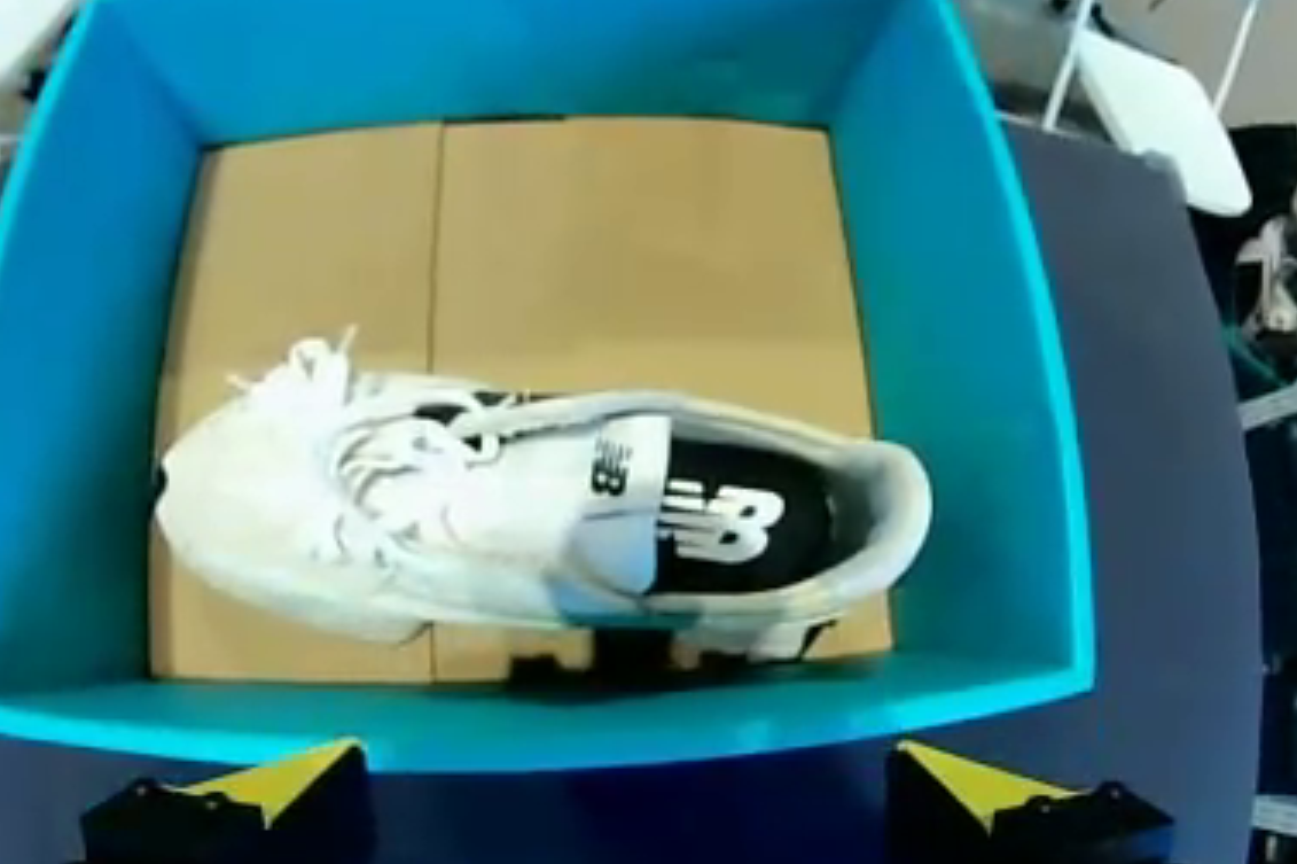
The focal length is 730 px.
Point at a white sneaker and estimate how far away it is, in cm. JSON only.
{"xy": [380, 507], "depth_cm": 22.4}
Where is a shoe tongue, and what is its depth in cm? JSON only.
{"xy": [569, 497], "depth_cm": 21.1}
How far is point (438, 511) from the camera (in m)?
0.222
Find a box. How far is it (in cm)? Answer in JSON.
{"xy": [469, 15], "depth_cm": 26.7}
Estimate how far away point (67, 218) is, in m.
0.214
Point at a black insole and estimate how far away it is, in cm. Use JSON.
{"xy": [744, 514], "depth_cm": 27.7}
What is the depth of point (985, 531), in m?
0.248
